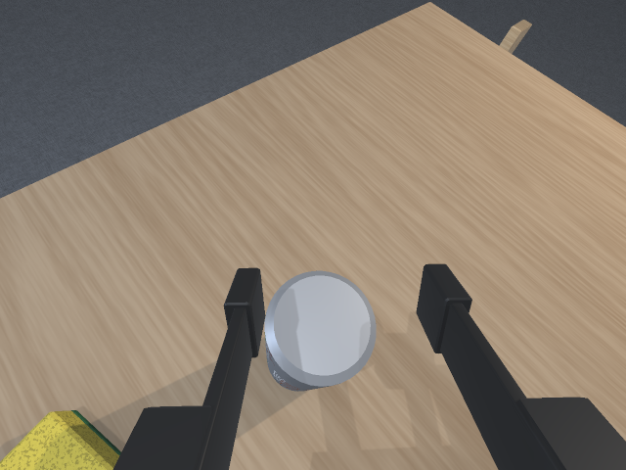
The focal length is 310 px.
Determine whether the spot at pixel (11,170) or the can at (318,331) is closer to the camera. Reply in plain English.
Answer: The can at (318,331) is closer to the camera.
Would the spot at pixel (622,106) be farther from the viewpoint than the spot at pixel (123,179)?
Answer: yes
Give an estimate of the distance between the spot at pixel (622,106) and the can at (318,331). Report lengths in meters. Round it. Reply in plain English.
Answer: The distance is about 2.87 m.
